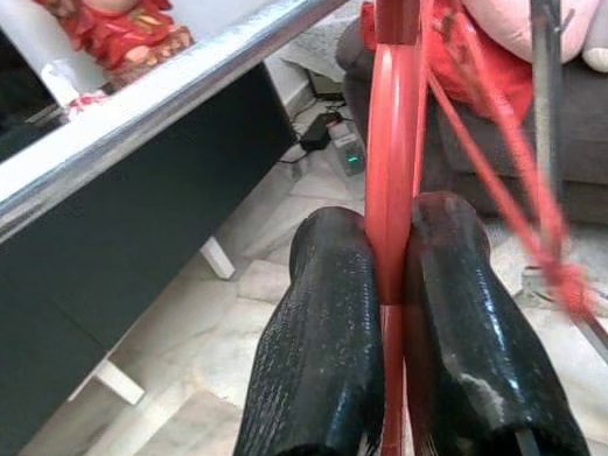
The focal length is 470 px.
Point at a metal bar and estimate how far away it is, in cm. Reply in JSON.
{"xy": [22, 188], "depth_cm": 16.2}
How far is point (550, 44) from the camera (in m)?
0.426
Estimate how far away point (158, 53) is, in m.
1.134
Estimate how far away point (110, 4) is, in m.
1.085
